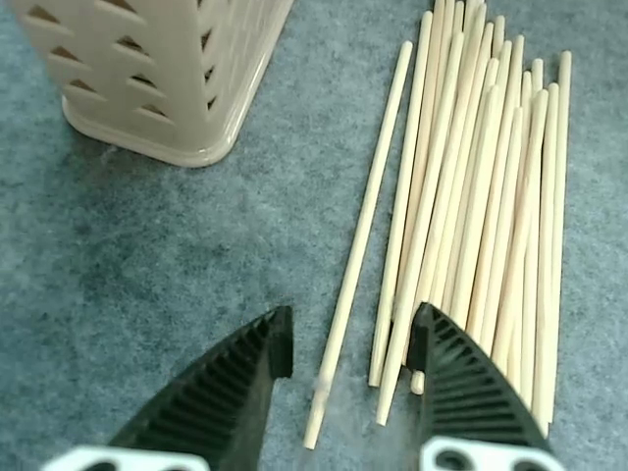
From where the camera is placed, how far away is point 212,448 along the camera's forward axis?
8.1cm

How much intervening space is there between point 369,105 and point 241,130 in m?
0.063

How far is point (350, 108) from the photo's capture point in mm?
214

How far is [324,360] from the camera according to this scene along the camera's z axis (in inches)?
6.59

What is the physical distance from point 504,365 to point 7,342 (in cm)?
18.3

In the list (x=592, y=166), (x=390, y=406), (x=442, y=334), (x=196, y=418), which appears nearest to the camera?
(x=196, y=418)

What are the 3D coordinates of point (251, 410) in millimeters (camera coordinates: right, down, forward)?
(-16, 37, 94)

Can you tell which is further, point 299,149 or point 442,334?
point 299,149

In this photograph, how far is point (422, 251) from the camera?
0.614ft

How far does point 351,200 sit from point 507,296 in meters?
0.077

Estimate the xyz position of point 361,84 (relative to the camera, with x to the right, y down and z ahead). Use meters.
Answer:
(0.018, -0.075, 0.220)

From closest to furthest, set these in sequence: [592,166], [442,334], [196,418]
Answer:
[196,418], [442,334], [592,166]

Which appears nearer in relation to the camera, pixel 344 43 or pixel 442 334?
pixel 442 334

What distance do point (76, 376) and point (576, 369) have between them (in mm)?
192

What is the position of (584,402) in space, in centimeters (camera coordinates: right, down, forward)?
(10.4, 6.7, 17.9)

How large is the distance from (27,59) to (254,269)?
138 millimetres

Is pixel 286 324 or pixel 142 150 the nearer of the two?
pixel 286 324

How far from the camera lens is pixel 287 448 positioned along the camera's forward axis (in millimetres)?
155

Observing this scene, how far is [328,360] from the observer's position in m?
0.167

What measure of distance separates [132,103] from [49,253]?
0.210ft

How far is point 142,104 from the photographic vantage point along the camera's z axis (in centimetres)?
15.6

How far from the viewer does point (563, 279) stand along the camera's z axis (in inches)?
7.82

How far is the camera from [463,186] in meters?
0.202
